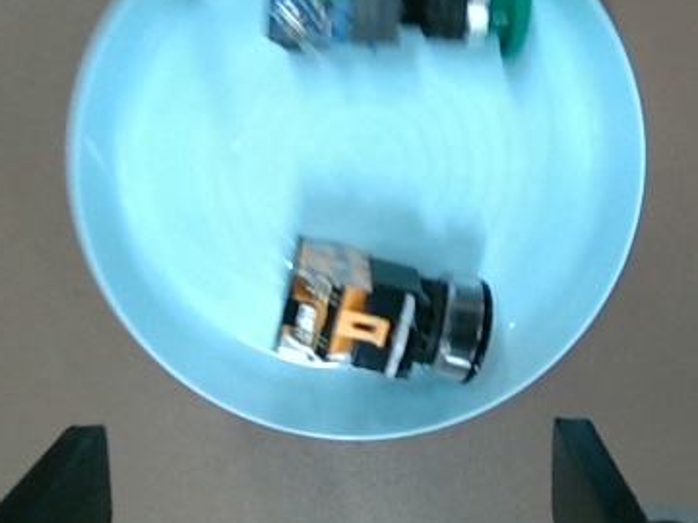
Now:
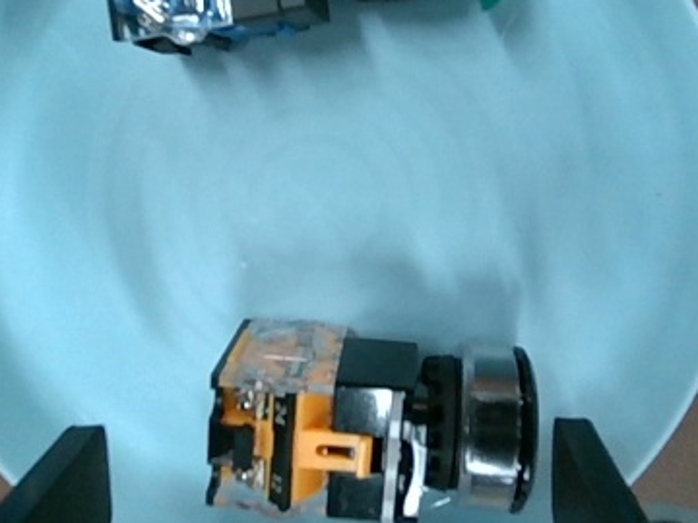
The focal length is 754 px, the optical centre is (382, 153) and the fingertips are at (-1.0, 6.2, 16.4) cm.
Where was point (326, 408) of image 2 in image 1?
[362, 299]
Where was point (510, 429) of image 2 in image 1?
[474, 331]
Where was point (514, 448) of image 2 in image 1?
[474, 344]
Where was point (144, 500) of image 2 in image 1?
[207, 346]
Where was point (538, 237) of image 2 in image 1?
[503, 212]
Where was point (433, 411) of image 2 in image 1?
[428, 311]
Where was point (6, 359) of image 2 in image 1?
[122, 236]
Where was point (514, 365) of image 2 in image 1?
[481, 291]
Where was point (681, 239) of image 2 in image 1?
[595, 229]
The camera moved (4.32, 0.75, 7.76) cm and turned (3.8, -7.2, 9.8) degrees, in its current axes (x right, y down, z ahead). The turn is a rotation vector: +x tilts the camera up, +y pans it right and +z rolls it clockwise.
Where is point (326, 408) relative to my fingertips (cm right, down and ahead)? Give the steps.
Match in image 1: (362, 299)
Lens distortion: small
Without the rotation = (362, 299) rotated by (-3.8, 7.2, -9.8) degrees = (487, 346)
Disparity in x = 487 - 326 = 161 px
Pixels from centre = 487 - 382 = 105 px
Depth = (focal length * move right - pixels from centre * move ahead) / disparity = (754 * 4.32 - 105 * 7.76) / 161 = (3257.28 - 814.8) / 161 = 2442.48 / 161 = 15.2 cm
Right of the camera = (x - centre x) * depth / focal length = (326 - 382) * 15.2 / 754 = -1.1 cm
Down from the camera = (y - centre y) * depth / focal length = (408 - 153) * 15.2 / 754 = 5.1 cm
From the fingertips = (right, down, depth) - fingertips = (-1.1, 5.1, 15.2) - (-1.0, 6.2, 16.4) = (-0.1, -1.1, -1.2) cm
Would closing now pinch that exact spot? maybe
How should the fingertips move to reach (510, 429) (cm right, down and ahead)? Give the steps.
Match in image 1: (474, 331)
Lens distortion: small
Without the rotation = (474, 331) rotated by (-3.8, 7.2, -9.8) degrees = (609, 362)
Disparity in x = 609 - 510 = 99 px
Pixels from centre = 609 - 382 = 227 px
Depth = (focal length * move right - pixels from centre * move ahead) / disparity = (754 * 4.32 - 227 * 7.76) / 99 = (3257.28 - 1761.52) / 99 = 1495.76 / 99 = 15.1 cm
Right of the camera = (x - centre x) * depth / focal length = (510 - 382) * 15.1 / 754 = 2.6 cm
Down from the camera = (y - centre y) * depth / focal length = (429 - 153) * 15.1 / 754 = 5.5 cm
From the fingertips = (right, down, depth) - fingertips = (2.6, 5.5, 15.1) - (-1.0, 6.2, 16.4) = (3.6, -0.7, -1.3) cm
Would closing now pinch that exact spot? maybe
